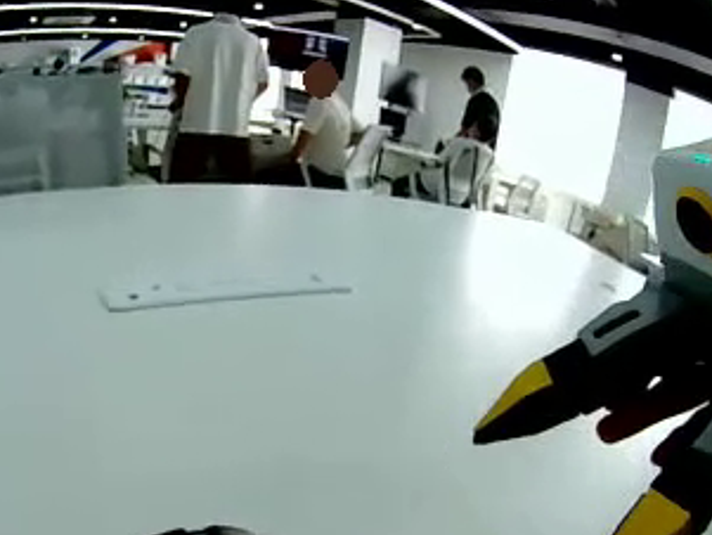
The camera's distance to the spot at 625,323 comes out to 204 mm.
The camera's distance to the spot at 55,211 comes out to 726 mm.
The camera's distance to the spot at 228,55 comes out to 2963 mm.
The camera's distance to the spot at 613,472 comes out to 390 mm.
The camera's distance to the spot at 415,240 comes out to 957 mm.
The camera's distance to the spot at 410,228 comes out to 1044 mm.
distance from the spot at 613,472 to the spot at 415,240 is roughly 621 mm
